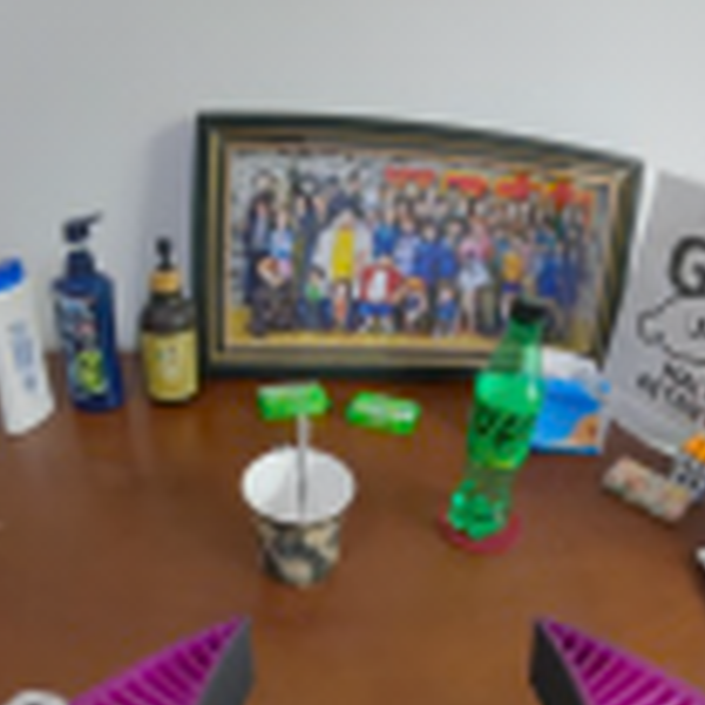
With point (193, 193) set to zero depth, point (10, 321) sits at -10.6 centimeters.
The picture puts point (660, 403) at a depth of 71.2 centimeters.
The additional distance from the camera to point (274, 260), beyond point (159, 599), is 29.8 centimeters.
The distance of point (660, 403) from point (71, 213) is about 85.1 centimeters.
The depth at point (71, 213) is 75.9 centimeters.
